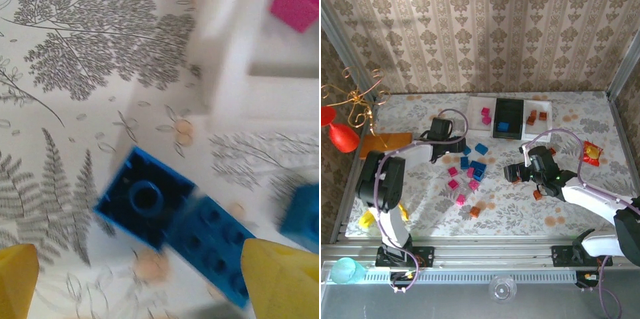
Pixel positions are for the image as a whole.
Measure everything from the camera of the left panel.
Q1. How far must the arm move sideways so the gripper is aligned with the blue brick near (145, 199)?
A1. Right 0.3 cm

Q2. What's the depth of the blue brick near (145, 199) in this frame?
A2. 10.9 cm

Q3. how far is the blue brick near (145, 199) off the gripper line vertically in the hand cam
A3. Up 0.9 cm

